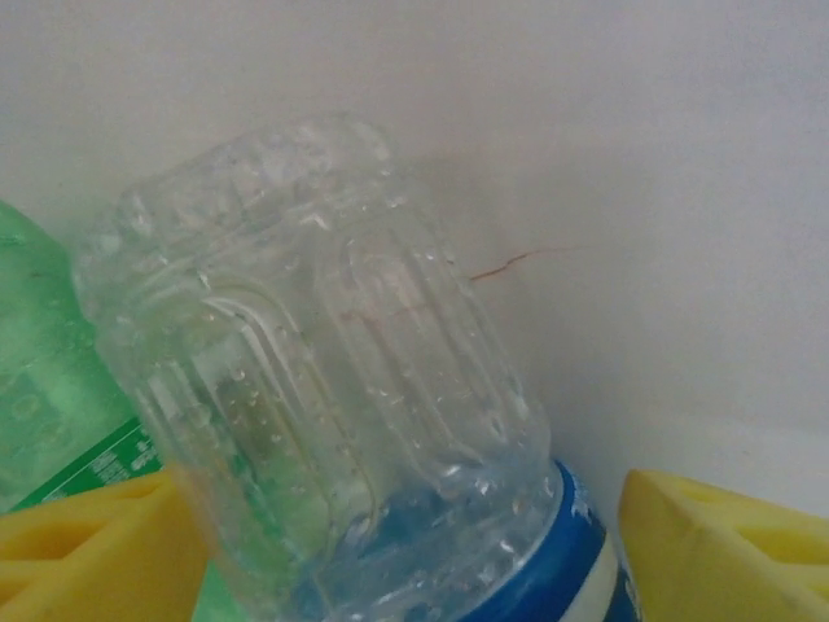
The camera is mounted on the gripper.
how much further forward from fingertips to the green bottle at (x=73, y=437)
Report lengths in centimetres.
1.0 cm

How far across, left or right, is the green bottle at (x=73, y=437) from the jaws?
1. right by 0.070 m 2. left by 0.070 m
2

